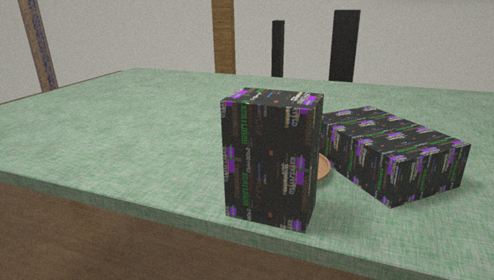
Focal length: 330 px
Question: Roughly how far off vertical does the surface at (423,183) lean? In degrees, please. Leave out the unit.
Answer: 0

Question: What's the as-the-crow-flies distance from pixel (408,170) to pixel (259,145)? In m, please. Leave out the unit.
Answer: 0.220

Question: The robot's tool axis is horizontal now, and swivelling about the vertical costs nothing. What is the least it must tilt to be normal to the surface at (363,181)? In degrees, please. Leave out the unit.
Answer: 0

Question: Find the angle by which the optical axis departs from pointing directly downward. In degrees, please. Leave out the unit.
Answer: 67

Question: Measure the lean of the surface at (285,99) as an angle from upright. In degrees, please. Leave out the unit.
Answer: 90

